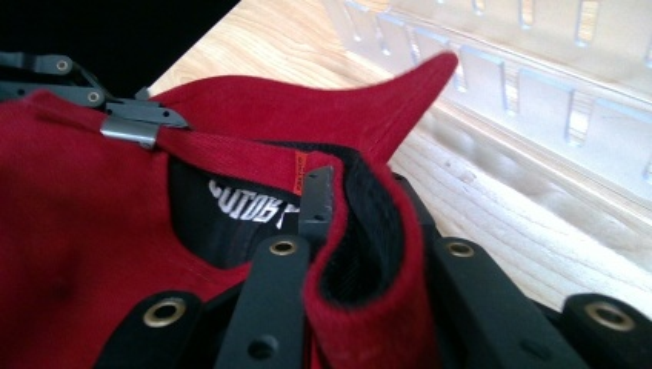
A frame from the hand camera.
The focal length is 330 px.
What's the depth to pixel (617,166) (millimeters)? around 171mm
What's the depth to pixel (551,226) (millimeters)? around 196mm
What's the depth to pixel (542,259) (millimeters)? around 191mm
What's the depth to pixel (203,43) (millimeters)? around 473mm
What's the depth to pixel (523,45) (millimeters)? around 247mm
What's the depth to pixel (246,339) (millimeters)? around 51mm
